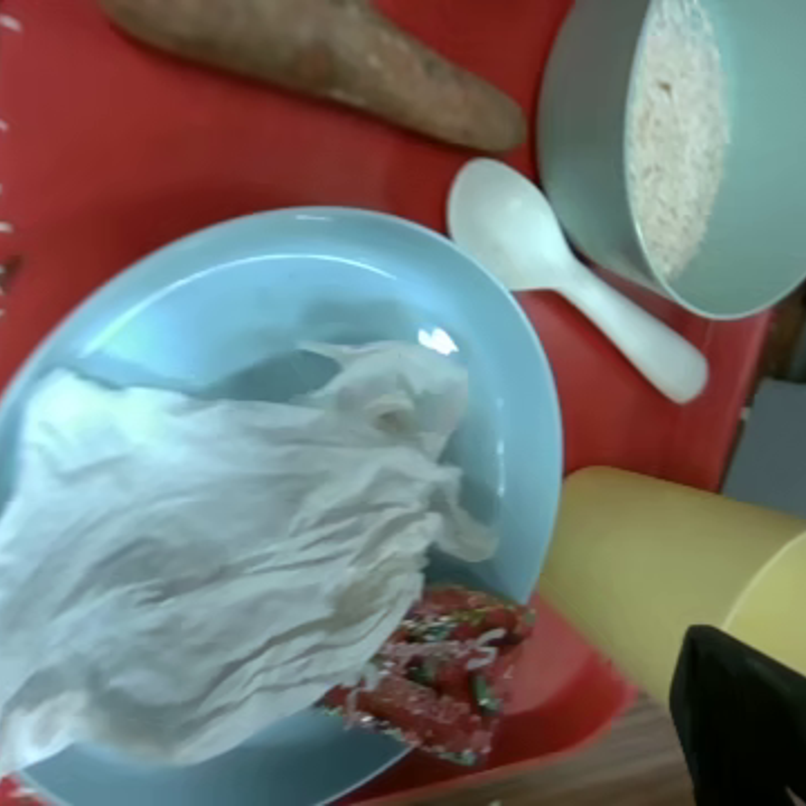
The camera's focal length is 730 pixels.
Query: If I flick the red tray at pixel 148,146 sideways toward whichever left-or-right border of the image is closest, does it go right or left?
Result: left
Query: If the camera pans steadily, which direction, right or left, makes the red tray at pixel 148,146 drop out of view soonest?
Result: right
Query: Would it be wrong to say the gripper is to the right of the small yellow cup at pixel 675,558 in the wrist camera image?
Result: yes
